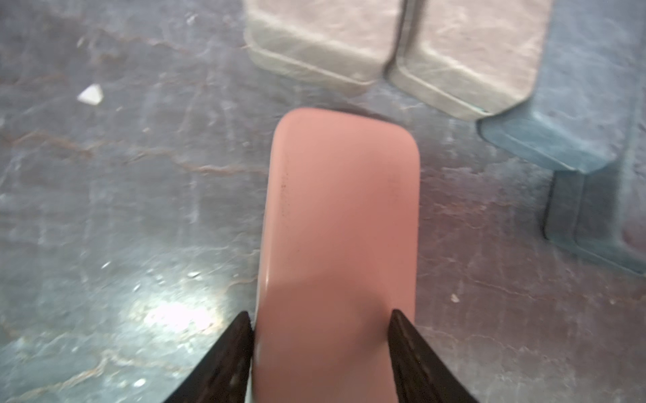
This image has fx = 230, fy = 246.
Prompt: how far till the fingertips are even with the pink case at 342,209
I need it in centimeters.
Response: 2.0 cm

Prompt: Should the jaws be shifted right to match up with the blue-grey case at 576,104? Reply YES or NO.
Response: YES

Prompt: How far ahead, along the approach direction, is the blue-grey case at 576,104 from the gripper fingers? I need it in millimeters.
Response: 64 mm

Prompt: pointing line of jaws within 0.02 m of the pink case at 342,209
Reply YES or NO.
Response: NO

